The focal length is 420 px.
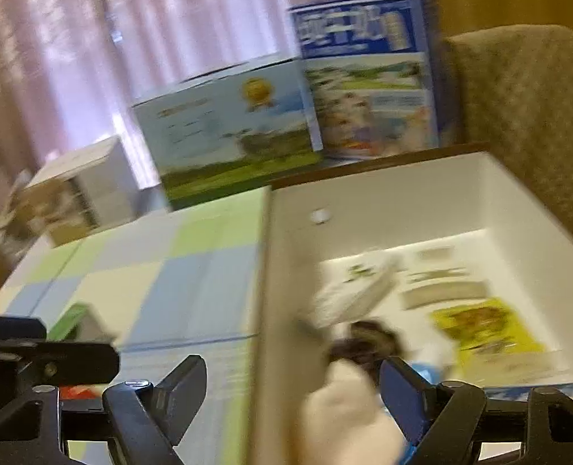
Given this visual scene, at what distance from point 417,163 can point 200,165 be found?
36.8 centimetres

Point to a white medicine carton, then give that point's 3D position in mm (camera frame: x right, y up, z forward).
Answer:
[351, 293], at (61, -58, 396)

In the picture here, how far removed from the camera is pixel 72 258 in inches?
25.97

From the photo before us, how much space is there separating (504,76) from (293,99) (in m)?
0.371

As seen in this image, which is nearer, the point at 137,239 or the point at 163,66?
the point at 137,239

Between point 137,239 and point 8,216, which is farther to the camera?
point 8,216

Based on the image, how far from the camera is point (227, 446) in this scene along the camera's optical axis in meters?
0.314

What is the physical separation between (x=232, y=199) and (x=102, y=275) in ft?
0.789

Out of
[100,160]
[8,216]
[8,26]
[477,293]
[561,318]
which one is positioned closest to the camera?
[561,318]

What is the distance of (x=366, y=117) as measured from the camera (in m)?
0.649

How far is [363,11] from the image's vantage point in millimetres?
547

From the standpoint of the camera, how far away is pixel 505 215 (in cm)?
39.4

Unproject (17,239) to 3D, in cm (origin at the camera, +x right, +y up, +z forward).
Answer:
(-84.8, -0.6, 114.6)

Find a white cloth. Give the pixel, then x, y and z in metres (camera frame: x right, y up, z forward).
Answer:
(345, 426), at (0.039, -0.129, 0.260)

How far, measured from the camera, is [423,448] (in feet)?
0.210

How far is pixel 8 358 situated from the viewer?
101 mm

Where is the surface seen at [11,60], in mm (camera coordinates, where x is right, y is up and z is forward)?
(-1149, 743, 1399)

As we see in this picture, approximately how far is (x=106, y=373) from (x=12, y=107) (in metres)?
1.878

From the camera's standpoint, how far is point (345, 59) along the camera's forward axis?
61.0 centimetres
